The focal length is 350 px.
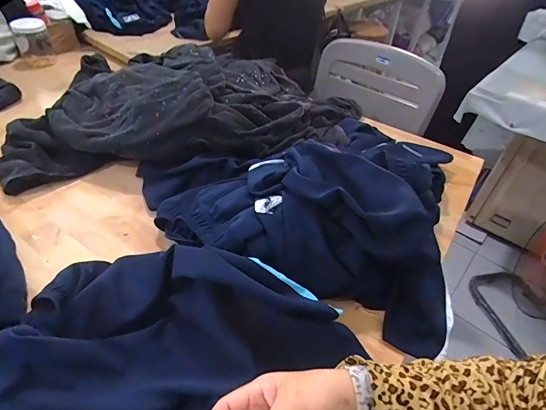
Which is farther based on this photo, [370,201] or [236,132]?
[236,132]

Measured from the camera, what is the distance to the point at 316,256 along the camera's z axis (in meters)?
0.511

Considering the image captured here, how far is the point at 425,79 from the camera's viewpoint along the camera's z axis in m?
0.988

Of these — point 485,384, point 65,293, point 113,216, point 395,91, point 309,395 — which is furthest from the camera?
point 395,91

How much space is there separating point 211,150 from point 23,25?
86.8cm

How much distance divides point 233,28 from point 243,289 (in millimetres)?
1111

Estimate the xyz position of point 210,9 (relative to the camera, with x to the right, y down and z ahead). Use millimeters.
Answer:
(-193, -598, 1066)

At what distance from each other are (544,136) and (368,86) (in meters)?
0.585

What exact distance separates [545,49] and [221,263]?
6.757ft

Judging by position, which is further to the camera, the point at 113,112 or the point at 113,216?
the point at 113,112

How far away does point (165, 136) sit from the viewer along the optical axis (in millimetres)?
666

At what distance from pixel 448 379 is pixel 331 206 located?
0.245m

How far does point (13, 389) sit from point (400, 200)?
52.0 centimetres

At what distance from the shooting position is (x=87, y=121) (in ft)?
2.399

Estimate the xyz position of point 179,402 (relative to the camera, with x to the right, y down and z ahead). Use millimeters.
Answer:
(-108, 229, 410)

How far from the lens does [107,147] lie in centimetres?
68.2

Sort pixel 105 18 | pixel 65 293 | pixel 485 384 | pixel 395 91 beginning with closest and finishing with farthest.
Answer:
pixel 485 384
pixel 65 293
pixel 395 91
pixel 105 18

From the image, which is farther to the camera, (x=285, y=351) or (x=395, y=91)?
(x=395, y=91)

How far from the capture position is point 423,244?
513 mm

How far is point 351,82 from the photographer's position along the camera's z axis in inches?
43.93

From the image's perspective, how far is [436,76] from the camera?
3.148 ft

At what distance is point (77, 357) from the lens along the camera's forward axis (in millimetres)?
415

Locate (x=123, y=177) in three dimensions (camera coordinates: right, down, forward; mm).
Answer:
(-309, -56, 717)
